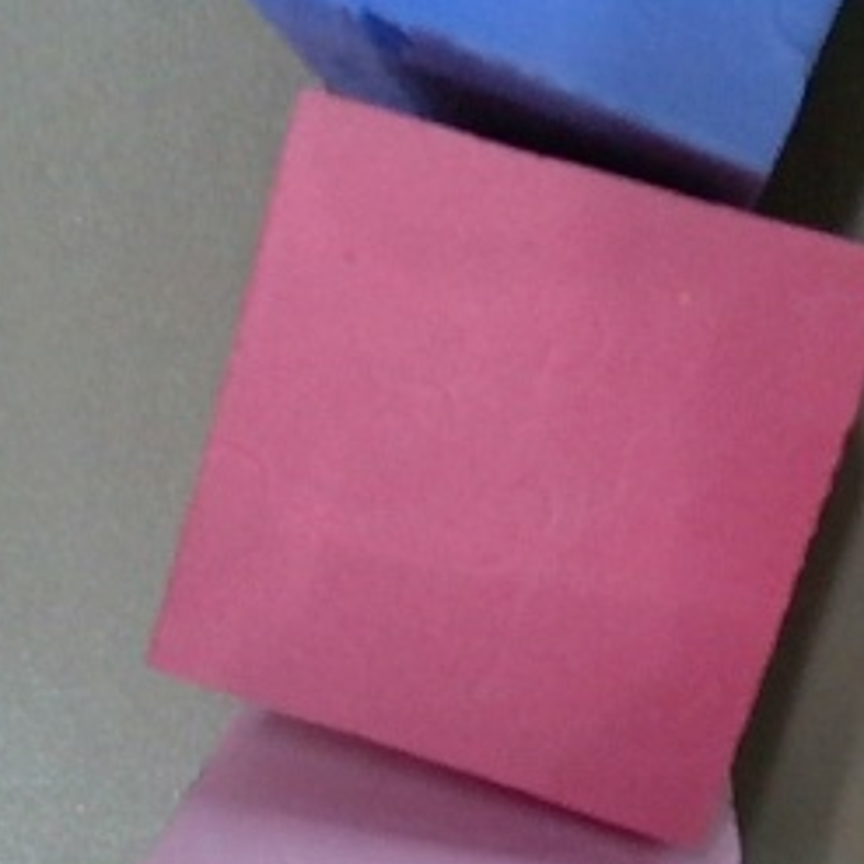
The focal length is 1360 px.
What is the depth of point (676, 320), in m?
0.129
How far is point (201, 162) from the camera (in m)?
0.182
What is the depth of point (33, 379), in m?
0.186
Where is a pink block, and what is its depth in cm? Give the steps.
Pixel: (536, 407)
Endpoints: (425, 758), (604, 177)
Size in the image = sqrt((604 - 425)**2 + (758 - 177)**2) = 608 px
Actual size ~ 5.9 cm
Depth = focal length * actual size / size in the image = 1360 * 5.9 / 608 = 13.2 cm
